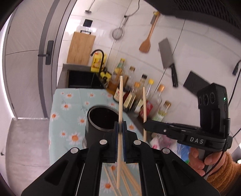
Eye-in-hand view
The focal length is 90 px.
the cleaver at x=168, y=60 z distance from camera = 423mm.
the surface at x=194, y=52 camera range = 299mm.
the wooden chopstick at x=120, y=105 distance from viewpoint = 134mm.
